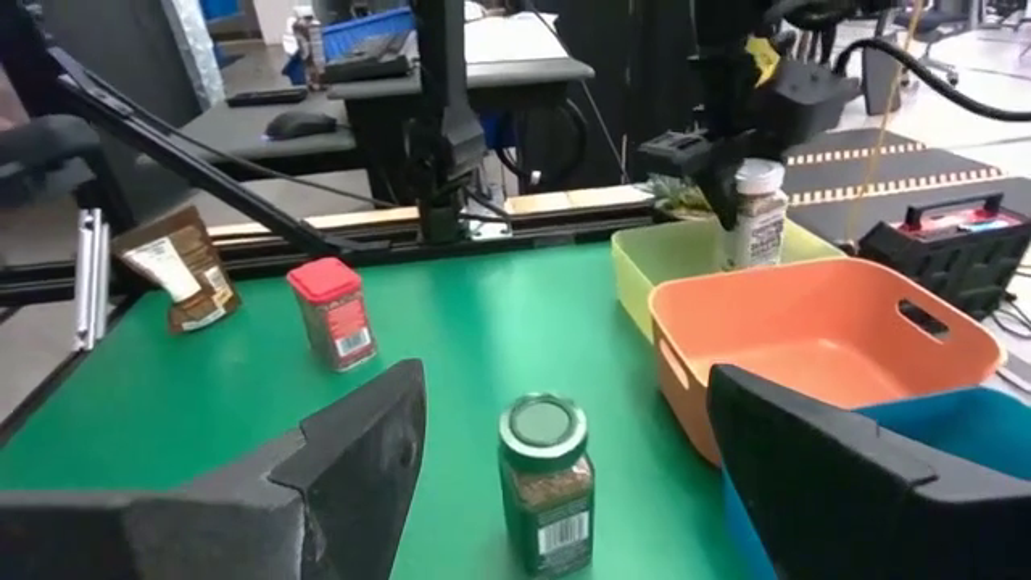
[request] Estimate where the green-lidded jar is relative to the camera in 3D, returning x, y, z in millimeters with axes x right, y up, z backward.
[reply] [9, -76, -246]
